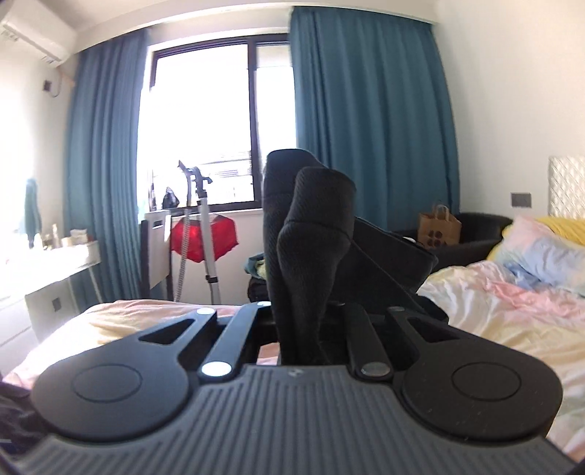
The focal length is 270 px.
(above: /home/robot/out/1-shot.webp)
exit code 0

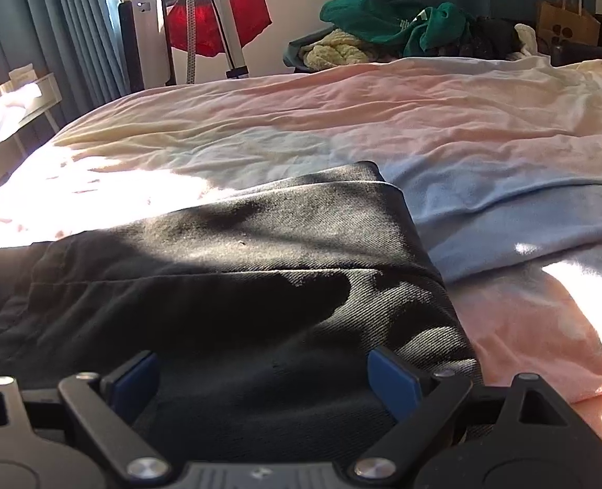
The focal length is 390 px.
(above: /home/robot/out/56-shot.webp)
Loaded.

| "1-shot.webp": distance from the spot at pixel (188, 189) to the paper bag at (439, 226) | 1.54 m |
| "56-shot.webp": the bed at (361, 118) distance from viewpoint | 0.51 m |
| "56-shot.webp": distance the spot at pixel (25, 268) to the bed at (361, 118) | 0.44 m |
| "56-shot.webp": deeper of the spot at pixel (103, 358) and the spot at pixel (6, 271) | the spot at pixel (6, 271) |
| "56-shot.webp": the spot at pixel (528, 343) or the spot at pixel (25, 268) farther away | the spot at pixel (25, 268) |
